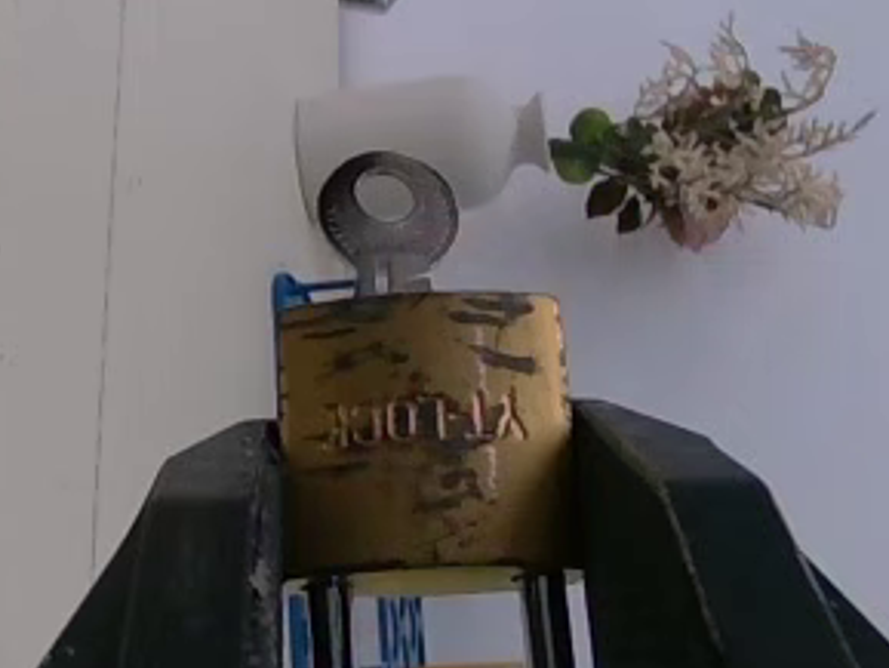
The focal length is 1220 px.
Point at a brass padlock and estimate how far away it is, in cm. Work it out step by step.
Pixel: (426, 420)
Endpoints: (281, 434), (567, 431)
Size in pixels = √((567 − 281)² + (434 − 431)²) = 286 px
Physical size ≈ 2.3 cm
Depth = focal length × physical size ÷ size in pixels = 1220 × 2.3 ÷ 286 = 9.8 cm
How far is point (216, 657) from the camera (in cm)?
6.9
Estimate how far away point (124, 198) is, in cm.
37.1
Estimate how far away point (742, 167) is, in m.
0.639
